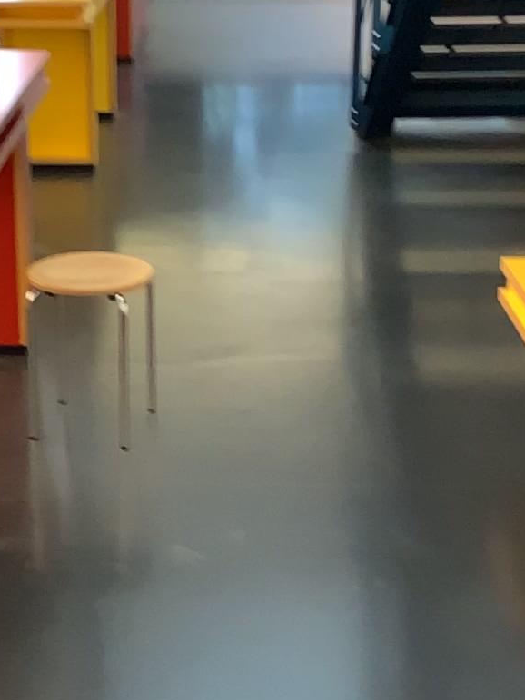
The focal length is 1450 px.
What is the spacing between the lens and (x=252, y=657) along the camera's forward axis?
2.96m

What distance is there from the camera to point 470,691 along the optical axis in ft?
9.43

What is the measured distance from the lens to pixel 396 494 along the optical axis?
368 cm

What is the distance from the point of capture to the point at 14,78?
13.7 feet

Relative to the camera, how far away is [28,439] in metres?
3.96

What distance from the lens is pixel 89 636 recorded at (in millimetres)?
3020

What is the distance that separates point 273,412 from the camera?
163 inches
